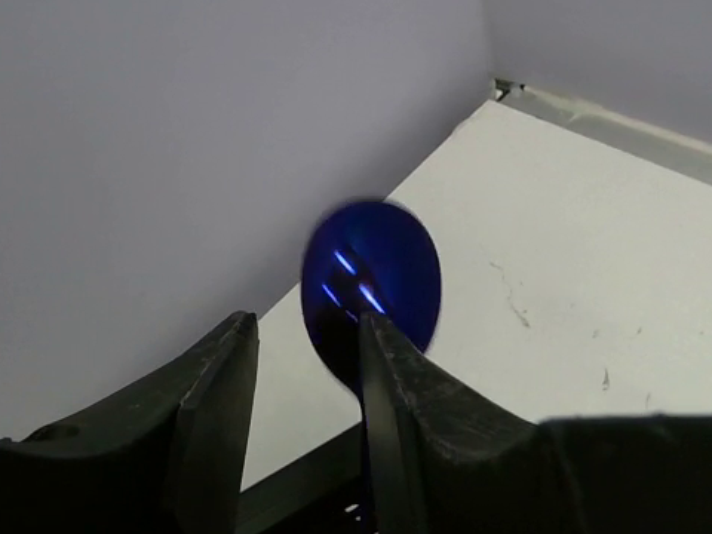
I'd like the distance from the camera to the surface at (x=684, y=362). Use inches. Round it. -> Close to 11 inches.
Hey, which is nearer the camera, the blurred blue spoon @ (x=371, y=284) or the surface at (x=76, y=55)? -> The nearer one is the blurred blue spoon @ (x=371, y=284).
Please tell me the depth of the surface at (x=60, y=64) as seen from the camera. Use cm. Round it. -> I'd estimate 25 centimetres.
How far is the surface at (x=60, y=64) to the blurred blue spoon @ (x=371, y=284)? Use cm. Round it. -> About 19 centimetres, straight-line.
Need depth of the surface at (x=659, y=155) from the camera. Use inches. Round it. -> 15 inches from the camera.
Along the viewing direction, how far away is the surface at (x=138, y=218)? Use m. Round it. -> 0.31 metres from the camera.
